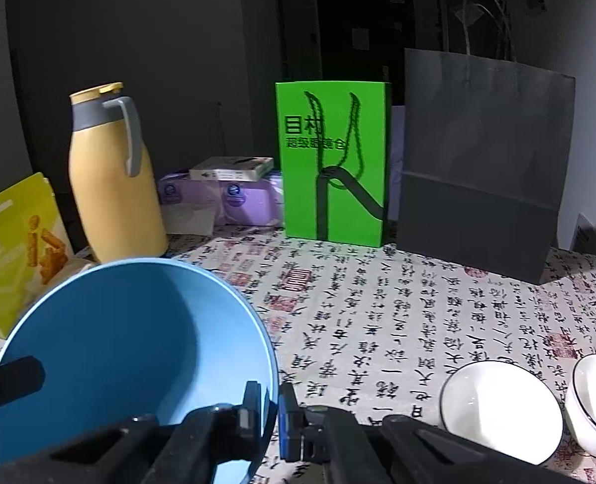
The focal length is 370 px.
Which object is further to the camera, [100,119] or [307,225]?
[307,225]

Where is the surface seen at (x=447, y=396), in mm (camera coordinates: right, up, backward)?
(127, -123, -271)

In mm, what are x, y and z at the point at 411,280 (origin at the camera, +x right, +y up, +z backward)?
(170, -53, -537)

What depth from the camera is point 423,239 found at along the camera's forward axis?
59.1 centimetres

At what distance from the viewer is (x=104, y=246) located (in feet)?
1.860

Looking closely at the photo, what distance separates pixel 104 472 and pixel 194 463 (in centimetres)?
1.8

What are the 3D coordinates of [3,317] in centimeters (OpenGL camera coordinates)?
(-44.5, -9.5, -42.3)

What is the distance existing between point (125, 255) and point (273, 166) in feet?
1.100

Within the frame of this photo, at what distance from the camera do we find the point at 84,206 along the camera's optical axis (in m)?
0.544

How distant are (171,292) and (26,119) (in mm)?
3390

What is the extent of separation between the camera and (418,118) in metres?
0.525

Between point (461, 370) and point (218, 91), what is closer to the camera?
point (461, 370)

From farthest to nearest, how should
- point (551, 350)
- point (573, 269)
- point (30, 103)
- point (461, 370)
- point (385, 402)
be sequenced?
point (30, 103), point (573, 269), point (551, 350), point (385, 402), point (461, 370)

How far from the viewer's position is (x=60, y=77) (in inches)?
101.52

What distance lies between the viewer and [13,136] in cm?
211.1

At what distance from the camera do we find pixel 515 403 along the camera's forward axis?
278 millimetres

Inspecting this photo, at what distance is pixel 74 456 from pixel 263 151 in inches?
128.01

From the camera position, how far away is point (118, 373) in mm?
187

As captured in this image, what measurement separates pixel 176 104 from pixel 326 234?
267.4cm

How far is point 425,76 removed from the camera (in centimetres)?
49.6

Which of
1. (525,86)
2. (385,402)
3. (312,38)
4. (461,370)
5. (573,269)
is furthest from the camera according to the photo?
(312,38)

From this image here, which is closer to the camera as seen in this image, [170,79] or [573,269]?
[573,269]

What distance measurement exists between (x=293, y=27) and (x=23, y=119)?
286.5 cm
